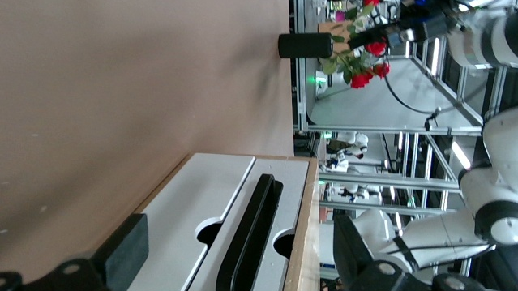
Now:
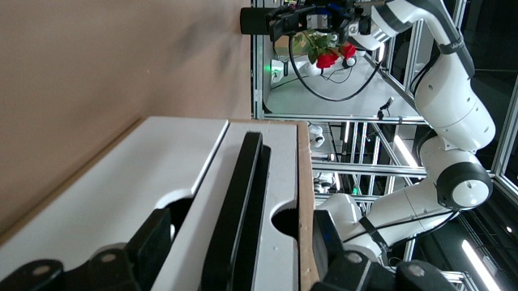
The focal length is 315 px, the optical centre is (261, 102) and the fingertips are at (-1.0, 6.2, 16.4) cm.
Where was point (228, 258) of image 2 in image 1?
[232, 269]
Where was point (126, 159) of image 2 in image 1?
[177, 191]
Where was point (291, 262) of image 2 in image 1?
[280, 274]
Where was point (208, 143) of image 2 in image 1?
[237, 179]
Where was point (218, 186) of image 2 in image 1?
[238, 214]
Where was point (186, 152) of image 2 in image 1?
[220, 186]
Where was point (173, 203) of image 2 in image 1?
[206, 227]
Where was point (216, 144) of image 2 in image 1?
[243, 179]
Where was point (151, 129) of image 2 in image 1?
[196, 165]
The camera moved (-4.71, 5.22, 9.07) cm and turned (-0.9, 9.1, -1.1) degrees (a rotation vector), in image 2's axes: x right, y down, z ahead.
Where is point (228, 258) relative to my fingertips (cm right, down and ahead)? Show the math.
Same point in image 1: (232, 269)
Lens distortion: small
Without the rotation = (232, 269) rotated by (0.9, -9.1, 1.1) degrees = (178, 266)
Disparity in x = 178 - 228 = -50 px
Pixels from centre = 178 - 261 = -83 px
Depth = (focal length · move right - pixels from centre · move ahead) / disparity = (315 · (-4.71) - (-83) · 9.07) / (-50) = (-1483.65 - (-752.81)) / (-50) = -730.84 / (-50) = 14.6 cm
Right of the camera = (x - centre x) · depth / focal length = (228 - 261) · 14.6 / 315 = -1.5 cm
Down from the camera = (y - centre y) · depth / focal length = (258 - 102) · 14.6 / 315 = 7.2 cm
From the fingertips = (right, down, depth) - fingertips = (-1.5, 7.2, 14.6) - (-1.0, 6.2, 16.4) = (-0.5, 1.0, -1.8) cm
Between the fingers? yes
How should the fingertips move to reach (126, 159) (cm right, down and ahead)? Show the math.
Same point in image 1: (177, 191)
Lens distortion: small
Without the rotation = (177, 191) rotated by (0.9, -9.1, 1.1) degrees = (119, 188)
Disparity in y = 188 - 159 = 29 px
Pixels from centre = 188 - 102 = 86 px
Depth = (focal length · move down - pixels from centre · move ahead) / disparity = (315 · 5.22 - 86 · 9.07) / 29 = (1644.3 - 780.02) / 29 = 864.28 / 29 = 29.8 cm
Right of the camera = (x - centre x) · depth / focal length = (126 - 261) · 29.8 / 315 = -12.8 cm
Down from the camera = (y - centre y) · depth / focal length = (159 - 102) · 29.8 / 315 = 5.4 cm
From the fingertips = (right, down, depth) - fingertips = (-12.8, 5.4, 29.8) - (-1.0, 6.2, 16.4) = (-11.8, -0.8, 13.4) cm
Between the fingers? no
